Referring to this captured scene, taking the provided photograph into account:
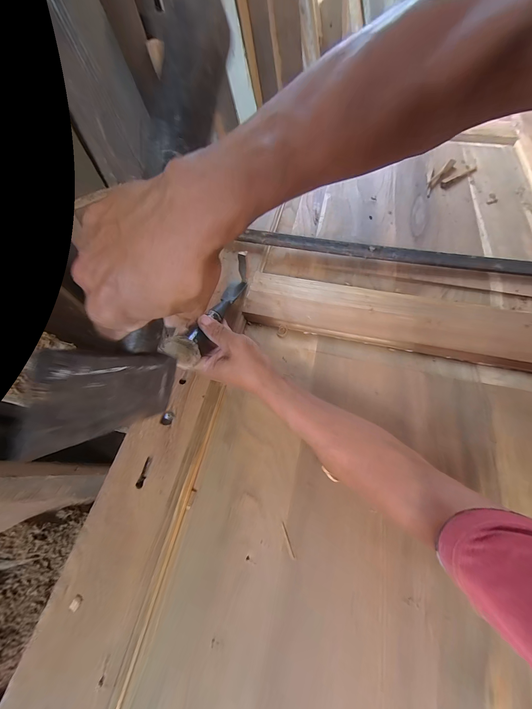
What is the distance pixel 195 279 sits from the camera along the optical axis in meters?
0.171

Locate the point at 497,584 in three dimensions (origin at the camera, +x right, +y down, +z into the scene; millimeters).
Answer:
(166, 165, 199)

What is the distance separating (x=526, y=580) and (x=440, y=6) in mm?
354

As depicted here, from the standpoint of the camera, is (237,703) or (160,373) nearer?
(160,373)

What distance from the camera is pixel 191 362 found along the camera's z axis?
33.2 cm

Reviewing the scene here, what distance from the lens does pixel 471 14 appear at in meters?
0.132

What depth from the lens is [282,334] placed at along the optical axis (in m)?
0.467

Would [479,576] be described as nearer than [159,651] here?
Yes

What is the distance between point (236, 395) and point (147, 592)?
0.820 ft

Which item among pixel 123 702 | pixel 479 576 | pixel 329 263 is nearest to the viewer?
pixel 479 576

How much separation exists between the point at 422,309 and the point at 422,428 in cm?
21.1

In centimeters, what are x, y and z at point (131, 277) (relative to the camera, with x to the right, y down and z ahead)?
(-8.5, -4.9, 16.4)

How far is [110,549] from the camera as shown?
1.102 feet

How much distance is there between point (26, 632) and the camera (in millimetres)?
533

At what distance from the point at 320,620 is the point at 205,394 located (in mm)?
297

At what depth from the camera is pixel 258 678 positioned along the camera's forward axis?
288 millimetres

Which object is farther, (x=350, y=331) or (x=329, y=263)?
(x=329, y=263)

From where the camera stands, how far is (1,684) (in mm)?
523

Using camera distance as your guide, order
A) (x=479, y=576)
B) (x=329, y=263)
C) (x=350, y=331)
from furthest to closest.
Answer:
(x=329, y=263)
(x=350, y=331)
(x=479, y=576)

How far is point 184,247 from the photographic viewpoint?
15.5cm

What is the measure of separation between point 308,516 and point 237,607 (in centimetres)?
12.1

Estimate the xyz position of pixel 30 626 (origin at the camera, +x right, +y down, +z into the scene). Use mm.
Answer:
(-460, 526, 540)

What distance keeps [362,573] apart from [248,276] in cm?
47.3
